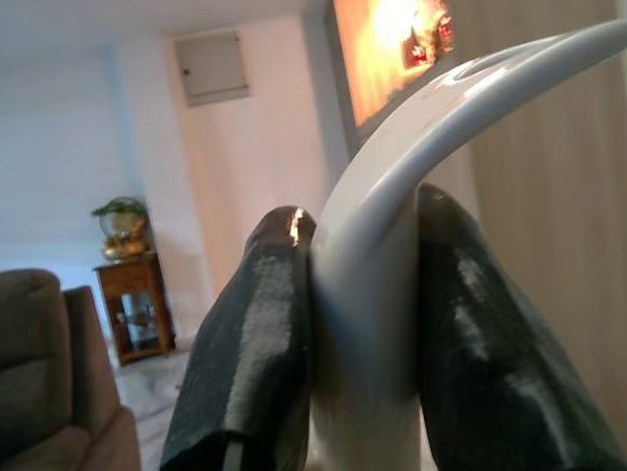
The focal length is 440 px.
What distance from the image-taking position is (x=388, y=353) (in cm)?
7.1

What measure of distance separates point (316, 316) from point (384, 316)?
1.1cm

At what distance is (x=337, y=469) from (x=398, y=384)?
0.027 metres

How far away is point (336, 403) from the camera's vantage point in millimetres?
77

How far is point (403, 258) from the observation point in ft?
0.218

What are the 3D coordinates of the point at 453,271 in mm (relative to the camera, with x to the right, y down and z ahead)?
(21, 5, 65)

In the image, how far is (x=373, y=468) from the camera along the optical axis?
0.086 m

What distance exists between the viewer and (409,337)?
7.1 centimetres

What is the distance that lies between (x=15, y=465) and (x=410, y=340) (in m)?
1.094

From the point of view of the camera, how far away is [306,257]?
74 millimetres

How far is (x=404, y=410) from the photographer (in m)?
0.078

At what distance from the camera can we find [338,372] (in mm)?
74

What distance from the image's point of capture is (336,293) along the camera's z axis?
0.067m

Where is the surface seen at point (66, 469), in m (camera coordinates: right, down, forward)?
(-0.503, 0.474, 0.881)

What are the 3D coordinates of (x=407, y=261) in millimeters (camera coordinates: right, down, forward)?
(14, 4, 67)
